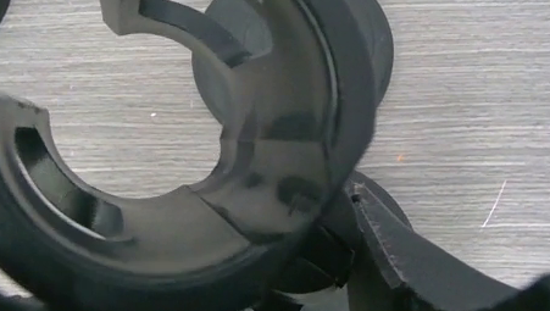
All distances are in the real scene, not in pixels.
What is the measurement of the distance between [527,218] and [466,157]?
4.3 centimetres

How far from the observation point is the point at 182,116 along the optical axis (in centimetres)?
29.8

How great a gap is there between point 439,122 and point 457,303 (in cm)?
22.9

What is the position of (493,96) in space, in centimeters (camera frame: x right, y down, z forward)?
(11.9, -3.2, 28.2)

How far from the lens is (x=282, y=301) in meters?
0.118

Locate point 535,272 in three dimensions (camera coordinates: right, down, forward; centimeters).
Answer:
(13.0, 5.8, 25.9)

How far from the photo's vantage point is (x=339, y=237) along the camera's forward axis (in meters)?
0.111

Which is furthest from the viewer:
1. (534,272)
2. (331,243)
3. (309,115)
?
(534,272)

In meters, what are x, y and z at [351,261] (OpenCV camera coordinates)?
(0.016, 0.022, 0.110)

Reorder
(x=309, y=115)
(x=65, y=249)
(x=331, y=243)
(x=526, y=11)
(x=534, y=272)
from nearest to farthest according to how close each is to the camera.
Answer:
1. (x=65, y=249)
2. (x=309, y=115)
3. (x=331, y=243)
4. (x=534, y=272)
5. (x=526, y=11)

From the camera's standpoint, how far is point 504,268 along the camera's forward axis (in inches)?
10.26

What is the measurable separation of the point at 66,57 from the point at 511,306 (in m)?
0.316

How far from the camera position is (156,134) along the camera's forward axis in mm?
297

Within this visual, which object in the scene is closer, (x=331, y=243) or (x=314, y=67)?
(x=314, y=67)

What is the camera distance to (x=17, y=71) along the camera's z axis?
315 mm

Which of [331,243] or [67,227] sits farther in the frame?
[331,243]

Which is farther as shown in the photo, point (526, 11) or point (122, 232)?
point (526, 11)

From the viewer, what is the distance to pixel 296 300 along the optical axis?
0.118m

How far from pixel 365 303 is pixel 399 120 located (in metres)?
0.202

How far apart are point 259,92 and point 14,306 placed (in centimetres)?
5.9

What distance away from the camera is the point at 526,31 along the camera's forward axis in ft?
0.949

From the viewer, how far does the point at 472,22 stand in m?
0.294
